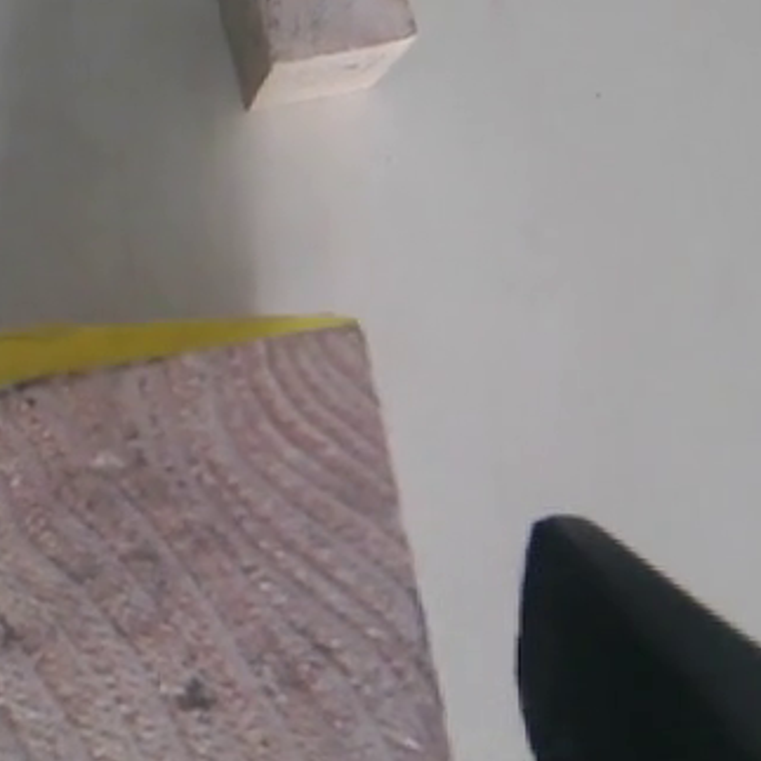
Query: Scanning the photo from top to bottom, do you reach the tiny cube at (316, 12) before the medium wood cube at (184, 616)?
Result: yes
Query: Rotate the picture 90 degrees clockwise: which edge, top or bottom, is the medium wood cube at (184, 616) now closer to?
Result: top
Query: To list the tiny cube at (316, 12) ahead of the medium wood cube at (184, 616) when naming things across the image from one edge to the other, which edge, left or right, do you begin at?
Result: right
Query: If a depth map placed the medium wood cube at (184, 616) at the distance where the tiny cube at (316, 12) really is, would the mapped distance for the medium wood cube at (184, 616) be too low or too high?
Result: too high
